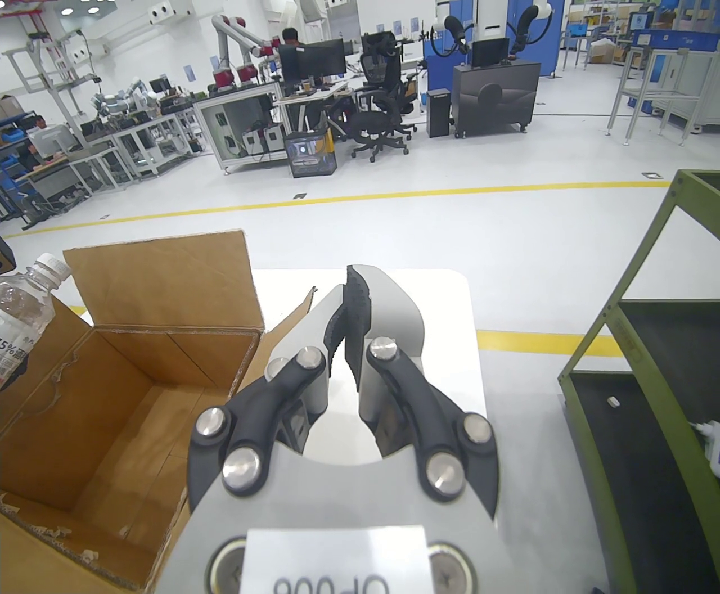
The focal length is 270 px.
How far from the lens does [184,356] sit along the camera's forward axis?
0.403 metres

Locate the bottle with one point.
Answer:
(22, 322)

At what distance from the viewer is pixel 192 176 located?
388.4 cm

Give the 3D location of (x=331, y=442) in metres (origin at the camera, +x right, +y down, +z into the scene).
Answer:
(-0.023, 0.213, 0.371)

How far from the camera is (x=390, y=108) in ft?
9.257

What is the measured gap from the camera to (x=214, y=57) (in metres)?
5.014

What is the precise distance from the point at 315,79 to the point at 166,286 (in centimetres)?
370.7

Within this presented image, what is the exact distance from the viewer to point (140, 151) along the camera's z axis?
4.201 meters

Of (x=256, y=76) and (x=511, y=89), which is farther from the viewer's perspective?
(x=256, y=76)

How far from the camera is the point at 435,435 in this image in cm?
6.9

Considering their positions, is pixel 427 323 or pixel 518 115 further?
pixel 518 115

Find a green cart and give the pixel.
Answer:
(647,337)

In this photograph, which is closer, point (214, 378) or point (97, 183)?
point (214, 378)

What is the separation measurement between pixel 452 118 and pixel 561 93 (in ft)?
8.095

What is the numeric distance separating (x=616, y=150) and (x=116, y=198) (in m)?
6.170

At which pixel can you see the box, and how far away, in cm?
[167, 280], 33.1 cm

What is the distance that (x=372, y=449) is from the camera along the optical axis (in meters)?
0.356

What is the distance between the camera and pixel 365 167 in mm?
2883

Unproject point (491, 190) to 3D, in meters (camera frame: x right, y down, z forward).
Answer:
(1.137, -0.784, 2.077)

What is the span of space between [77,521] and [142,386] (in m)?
0.203
